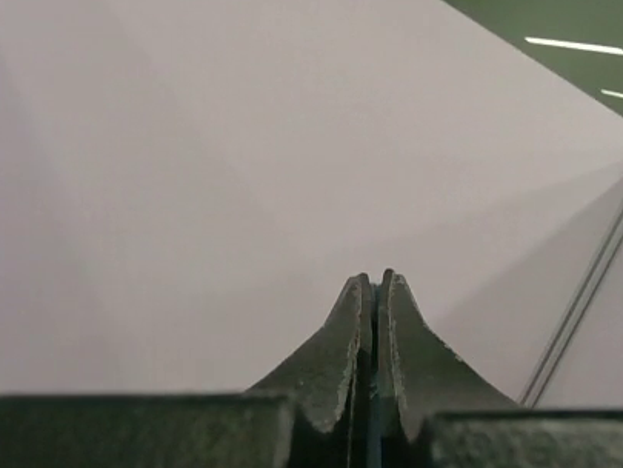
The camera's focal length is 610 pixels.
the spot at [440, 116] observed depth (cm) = 87
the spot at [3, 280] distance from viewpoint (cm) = 75
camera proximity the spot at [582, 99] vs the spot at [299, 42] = spot at [299, 42]
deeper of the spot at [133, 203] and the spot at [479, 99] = spot at [479, 99]
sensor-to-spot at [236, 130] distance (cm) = 77
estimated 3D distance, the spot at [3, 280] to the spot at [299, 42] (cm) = 45
